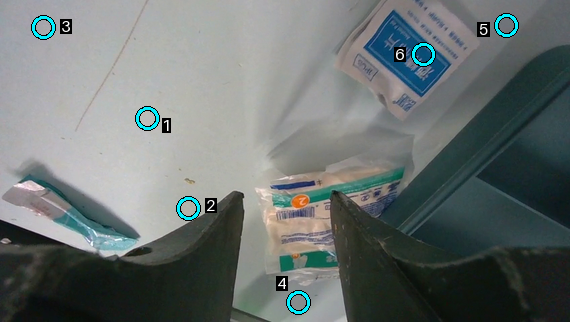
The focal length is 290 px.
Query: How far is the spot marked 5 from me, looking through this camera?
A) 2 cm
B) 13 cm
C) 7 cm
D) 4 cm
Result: B) 13 cm
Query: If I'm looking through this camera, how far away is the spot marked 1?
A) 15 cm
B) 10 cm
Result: A) 15 cm
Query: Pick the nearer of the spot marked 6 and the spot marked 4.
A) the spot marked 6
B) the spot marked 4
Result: A) the spot marked 6
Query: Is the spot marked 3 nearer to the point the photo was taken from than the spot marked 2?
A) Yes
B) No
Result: A) Yes
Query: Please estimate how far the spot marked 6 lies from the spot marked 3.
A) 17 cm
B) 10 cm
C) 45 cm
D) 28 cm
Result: A) 17 cm
